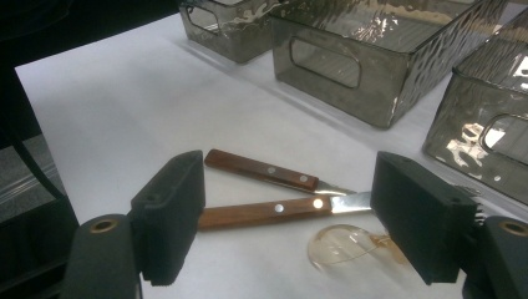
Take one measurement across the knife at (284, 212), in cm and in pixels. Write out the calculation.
Physical size ≈ 1.4 cm
Endpoints: (283, 200), (285, 220)
Size in pixels = √((285 - 283)² + (220 - 200)²) = 20 px
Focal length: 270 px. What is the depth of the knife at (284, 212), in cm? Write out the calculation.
Distance = focal length · physical size / size in pixels = 270 · 1.4 / 20 = 18.9 cm
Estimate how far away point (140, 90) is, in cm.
34.3
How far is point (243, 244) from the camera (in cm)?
18.6
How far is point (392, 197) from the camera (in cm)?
9.0
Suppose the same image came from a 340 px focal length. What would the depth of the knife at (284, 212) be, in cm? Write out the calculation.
Distance = focal length · physical size / size in pixels = 340 · 1.4 / 20 = 23.8 cm
